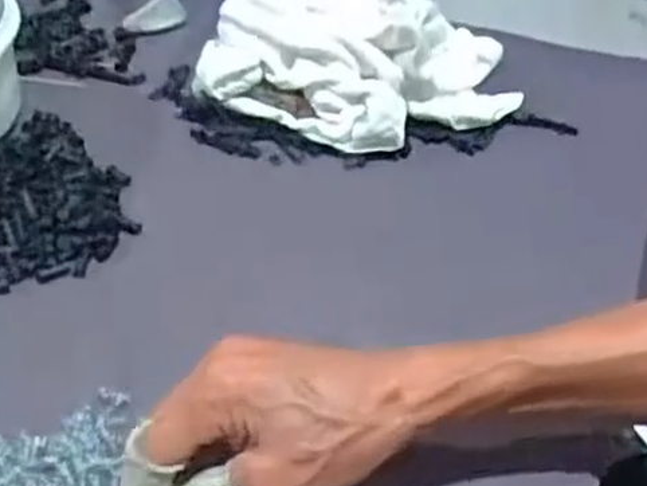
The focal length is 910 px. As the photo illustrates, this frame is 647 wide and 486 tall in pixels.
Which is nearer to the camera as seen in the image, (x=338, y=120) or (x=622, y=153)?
(x=338, y=120)

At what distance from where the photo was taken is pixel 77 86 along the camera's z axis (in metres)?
0.639

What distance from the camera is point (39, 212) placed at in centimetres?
52.8

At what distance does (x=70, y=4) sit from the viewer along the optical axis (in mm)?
704

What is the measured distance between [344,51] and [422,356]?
0.274 metres

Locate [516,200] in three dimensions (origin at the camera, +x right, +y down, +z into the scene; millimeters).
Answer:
(150, -33, 698)

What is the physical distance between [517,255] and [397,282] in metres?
0.100

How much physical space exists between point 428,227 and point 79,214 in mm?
288

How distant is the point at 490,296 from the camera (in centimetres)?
75.6

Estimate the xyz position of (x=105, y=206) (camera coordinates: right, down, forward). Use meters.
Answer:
(-0.125, -0.022, 0.537)

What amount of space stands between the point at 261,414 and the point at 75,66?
15.66 inches

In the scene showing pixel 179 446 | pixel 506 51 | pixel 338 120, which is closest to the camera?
pixel 179 446

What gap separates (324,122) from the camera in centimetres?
58.4

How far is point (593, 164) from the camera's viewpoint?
67.9cm

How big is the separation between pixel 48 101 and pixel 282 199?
178mm

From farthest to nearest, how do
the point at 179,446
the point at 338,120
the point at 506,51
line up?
the point at 506,51, the point at 338,120, the point at 179,446

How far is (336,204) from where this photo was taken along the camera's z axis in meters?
0.693

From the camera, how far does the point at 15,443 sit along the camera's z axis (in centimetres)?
42.9

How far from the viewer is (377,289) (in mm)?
747

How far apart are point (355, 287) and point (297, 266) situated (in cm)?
5.2

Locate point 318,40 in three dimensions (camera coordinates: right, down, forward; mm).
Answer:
(-3, -131, 583)

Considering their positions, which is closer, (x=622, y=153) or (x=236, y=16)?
(x=236, y=16)
